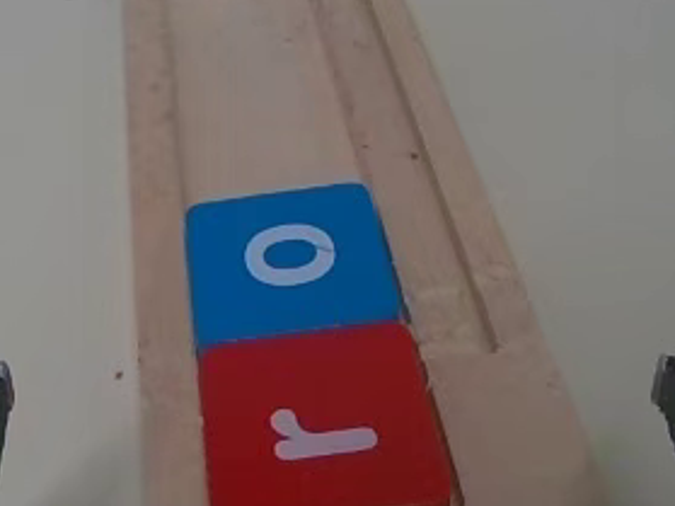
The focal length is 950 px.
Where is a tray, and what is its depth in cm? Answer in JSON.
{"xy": [303, 59], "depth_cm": 19.7}
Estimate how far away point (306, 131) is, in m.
0.181
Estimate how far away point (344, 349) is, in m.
0.136
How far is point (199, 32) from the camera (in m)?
0.206
